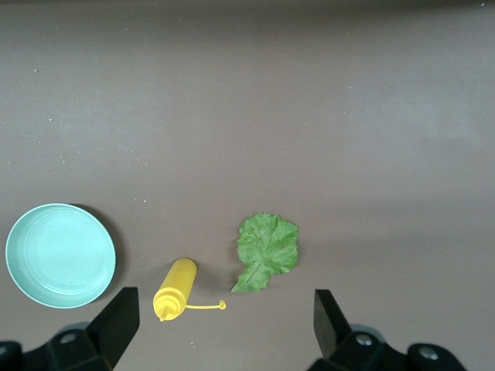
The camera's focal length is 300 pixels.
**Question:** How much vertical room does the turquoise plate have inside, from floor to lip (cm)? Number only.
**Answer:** 2

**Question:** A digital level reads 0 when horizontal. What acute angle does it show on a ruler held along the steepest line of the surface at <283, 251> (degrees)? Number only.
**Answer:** 6

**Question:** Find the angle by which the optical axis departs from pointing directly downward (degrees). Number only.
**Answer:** 6

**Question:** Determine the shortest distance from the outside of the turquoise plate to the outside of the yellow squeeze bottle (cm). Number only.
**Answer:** 12

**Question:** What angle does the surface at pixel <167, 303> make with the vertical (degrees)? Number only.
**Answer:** 63

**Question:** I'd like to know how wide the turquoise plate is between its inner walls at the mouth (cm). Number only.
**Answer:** 19

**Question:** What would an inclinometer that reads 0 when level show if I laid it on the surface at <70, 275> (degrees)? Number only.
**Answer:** 1

